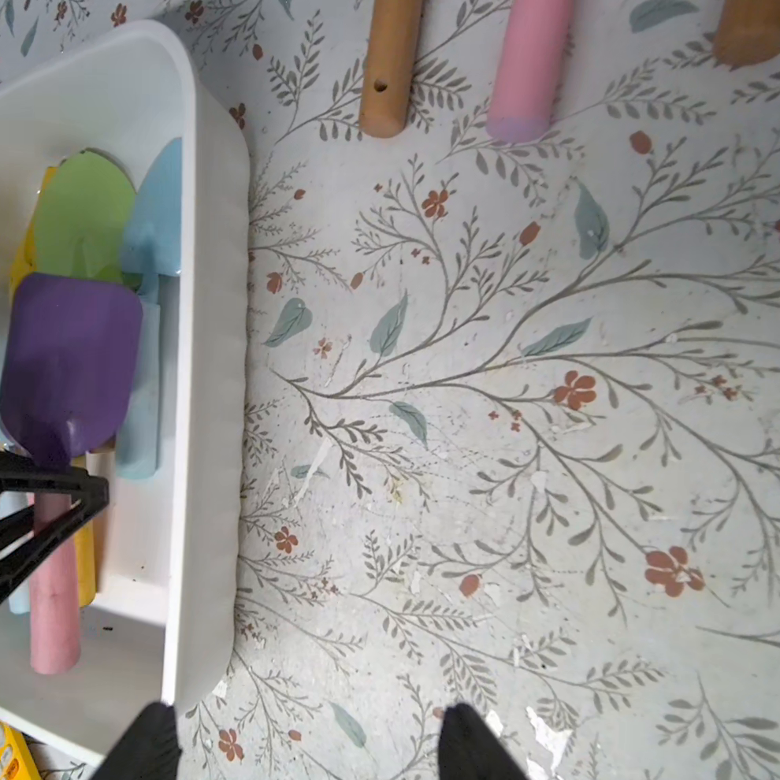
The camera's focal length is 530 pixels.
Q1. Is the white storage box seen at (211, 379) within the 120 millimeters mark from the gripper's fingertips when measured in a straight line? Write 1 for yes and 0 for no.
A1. 0

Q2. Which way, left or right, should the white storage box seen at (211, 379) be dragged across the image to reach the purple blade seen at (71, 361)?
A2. left

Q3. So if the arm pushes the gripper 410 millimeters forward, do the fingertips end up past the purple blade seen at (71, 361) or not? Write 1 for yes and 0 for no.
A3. 1

